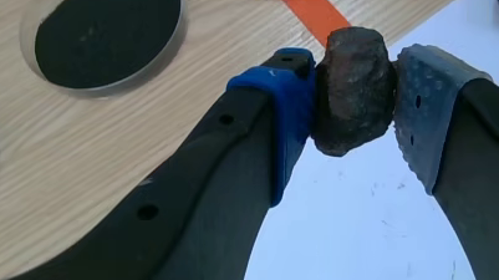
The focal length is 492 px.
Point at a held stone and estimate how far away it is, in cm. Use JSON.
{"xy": [354, 88], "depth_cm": 12.4}
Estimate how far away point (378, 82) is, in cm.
12.6
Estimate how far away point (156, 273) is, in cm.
6.4
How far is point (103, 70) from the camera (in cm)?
25.4
